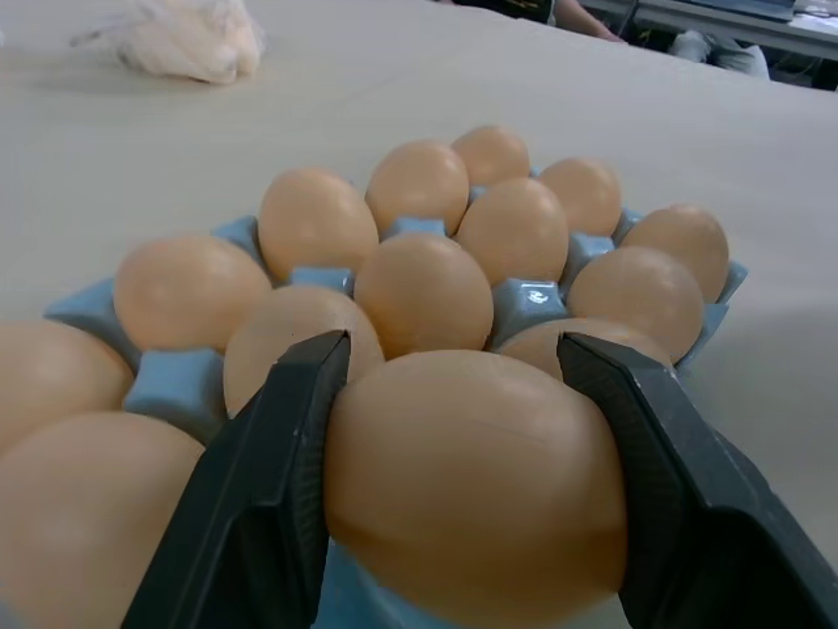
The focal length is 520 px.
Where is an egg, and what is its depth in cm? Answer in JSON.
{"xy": [473, 485], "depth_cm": 6.8}
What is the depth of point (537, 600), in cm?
6.8
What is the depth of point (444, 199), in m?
0.208
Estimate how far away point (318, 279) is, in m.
0.170
